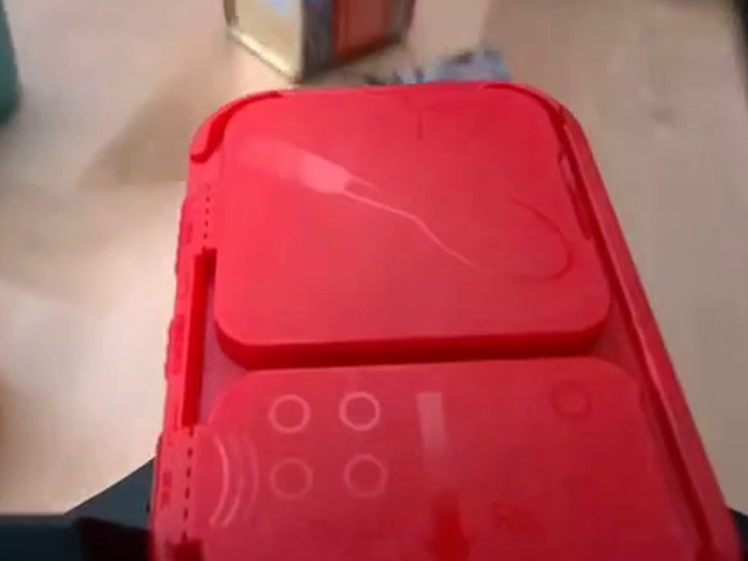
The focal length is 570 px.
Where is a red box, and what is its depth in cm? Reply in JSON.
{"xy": [435, 464], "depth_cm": 5.2}
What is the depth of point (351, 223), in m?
0.068
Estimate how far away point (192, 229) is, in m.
0.073
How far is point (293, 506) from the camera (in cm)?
5.1
